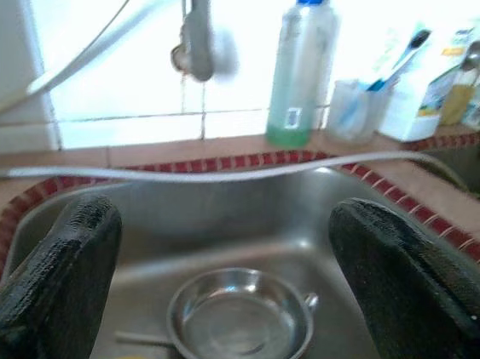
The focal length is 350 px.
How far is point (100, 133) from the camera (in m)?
0.447
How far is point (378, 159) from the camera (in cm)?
45.7
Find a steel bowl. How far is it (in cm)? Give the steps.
Pixel: (240, 322)
Endpoints: (168, 309), (310, 337)
Apparent size = √((310 - 168)² + (337 - 309)²) = 145 px
Actual size ≈ 16.4 cm
Distance from the camera = focal length · actual size / apparent size = 350 · 16.4 / 145 = 39.6 cm
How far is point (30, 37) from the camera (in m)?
0.370
